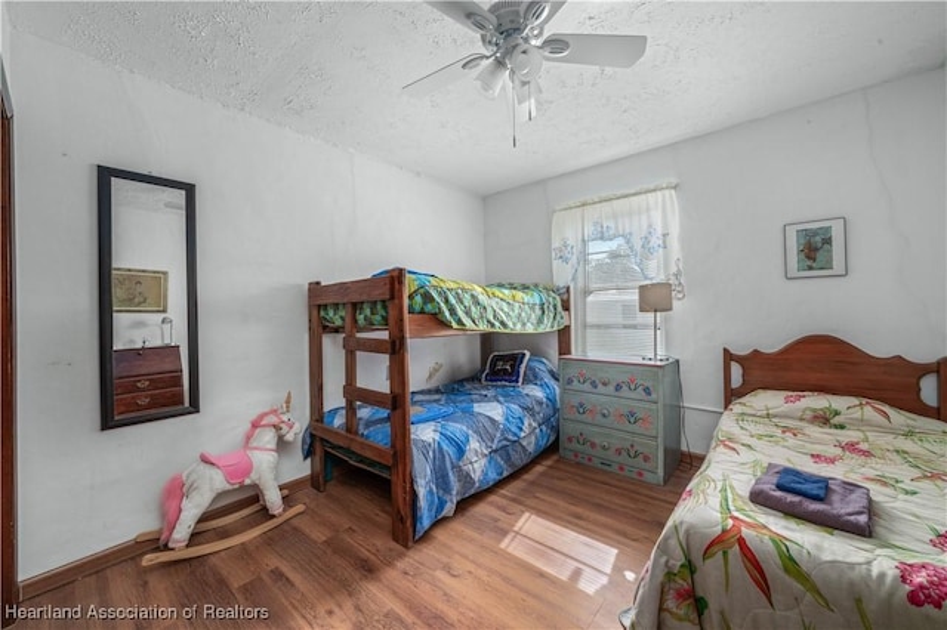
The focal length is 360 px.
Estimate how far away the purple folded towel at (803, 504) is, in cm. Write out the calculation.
Endpoints: (753, 483), (872, 513)
Real size: about 39.0 cm
Apparent size = sqrt((872 - 753)^2 + (513 - 483)^2) = 123 px
Distance from the camera = focal length * real size / apparent size = 360 * 39.0 / 123 = 114.1 cm
